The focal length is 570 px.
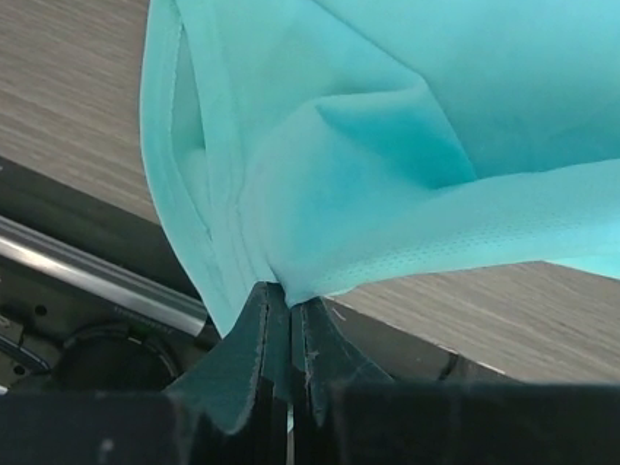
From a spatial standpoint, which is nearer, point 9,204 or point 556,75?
point 556,75

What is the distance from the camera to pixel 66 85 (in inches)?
10.35

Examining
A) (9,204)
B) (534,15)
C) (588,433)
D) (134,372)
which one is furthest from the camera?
(9,204)

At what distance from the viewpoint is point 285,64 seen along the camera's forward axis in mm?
257

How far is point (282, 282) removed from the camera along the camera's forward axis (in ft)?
0.478

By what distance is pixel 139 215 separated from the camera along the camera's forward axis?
0.284 meters

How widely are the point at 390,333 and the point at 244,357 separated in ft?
0.755

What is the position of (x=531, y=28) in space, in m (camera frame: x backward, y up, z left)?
(-0.254, 0.091, -0.098)

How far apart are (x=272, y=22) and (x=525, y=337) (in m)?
0.209

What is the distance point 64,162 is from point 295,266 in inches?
6.73

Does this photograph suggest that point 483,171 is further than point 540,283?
No

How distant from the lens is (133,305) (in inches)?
11.87

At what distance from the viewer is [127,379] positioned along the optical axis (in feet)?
0.881

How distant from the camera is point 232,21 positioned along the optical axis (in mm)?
250

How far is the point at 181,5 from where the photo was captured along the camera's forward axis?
0.805 feet

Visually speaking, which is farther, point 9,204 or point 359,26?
point 9,204

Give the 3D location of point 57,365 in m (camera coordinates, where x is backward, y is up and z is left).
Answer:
(-0.278, -0.065, 0.124)

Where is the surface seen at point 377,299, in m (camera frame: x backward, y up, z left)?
(-0.302, -0.035, -0.035)

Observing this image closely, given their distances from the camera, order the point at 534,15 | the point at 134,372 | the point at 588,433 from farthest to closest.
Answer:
the point at 134,372
the point at 534,15
the point at 588,433

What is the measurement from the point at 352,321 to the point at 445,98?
0.415 ft

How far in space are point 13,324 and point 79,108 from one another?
12.3 cm

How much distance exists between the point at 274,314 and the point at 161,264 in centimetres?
19.7

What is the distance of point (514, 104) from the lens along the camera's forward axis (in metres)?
0.266
